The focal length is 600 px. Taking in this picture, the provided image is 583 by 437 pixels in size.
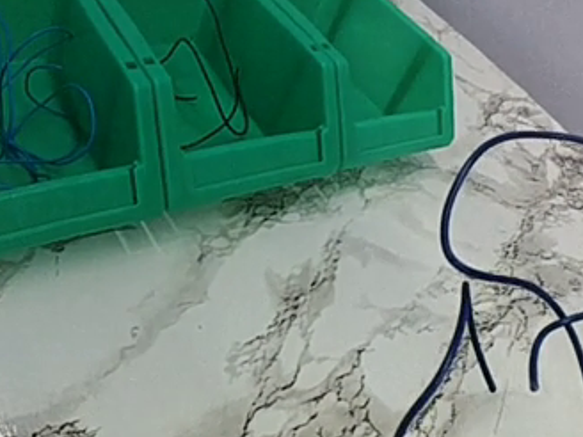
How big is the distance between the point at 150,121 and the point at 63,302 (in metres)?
0.099

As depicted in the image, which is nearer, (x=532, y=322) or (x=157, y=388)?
(x=157, y=388)

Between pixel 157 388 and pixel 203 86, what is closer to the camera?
pixel 157 388

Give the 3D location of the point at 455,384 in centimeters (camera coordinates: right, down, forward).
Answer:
(9.6, 9.6, 33.1)

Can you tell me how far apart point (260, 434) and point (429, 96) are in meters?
0.280

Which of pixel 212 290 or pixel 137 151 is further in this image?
pixel 212 290

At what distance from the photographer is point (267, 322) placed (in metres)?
0.314

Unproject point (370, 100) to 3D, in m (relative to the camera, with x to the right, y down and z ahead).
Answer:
(0.066, -0.095, 0.483)

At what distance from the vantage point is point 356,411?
297mm

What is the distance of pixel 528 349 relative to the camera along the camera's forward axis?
37.0 cm

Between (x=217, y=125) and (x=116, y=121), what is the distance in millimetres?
107

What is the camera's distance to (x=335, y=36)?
1.631 feet

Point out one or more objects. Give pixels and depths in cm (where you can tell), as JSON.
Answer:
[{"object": "table", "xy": [514, 322], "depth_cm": 38.1}, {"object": "black cable", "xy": [205, 70]}]

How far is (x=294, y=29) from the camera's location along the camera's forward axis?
14.25 inches

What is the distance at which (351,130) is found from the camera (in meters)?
0.368

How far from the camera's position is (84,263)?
295 millimetres

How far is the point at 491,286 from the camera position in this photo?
1.295ft

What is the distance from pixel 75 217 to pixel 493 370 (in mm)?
256
